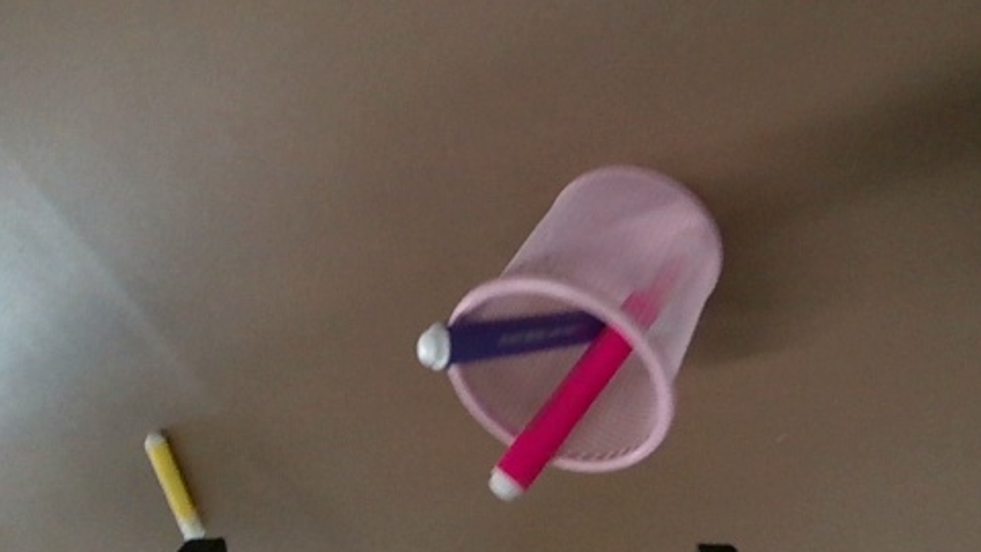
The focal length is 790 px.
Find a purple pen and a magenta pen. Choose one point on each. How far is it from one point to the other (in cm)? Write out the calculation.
Purple pen: at (516, 338), depth ≈ 27.8 cm
Magenta pen: at (571, 403), depth ≈ 27.6 cm
Difference across the image ≈ 3.0 cm
Depth difference = 27.8 - 27.6 = 0.2 cm
Distance = √(difference across the image² + depth difference²) = √(3.0² + 0.2²) = 3.0 cm
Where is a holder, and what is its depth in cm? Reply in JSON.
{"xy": [665, 254], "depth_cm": 31.7}
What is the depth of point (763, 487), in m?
0.408
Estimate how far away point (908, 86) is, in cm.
27.2
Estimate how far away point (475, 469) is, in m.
0.501
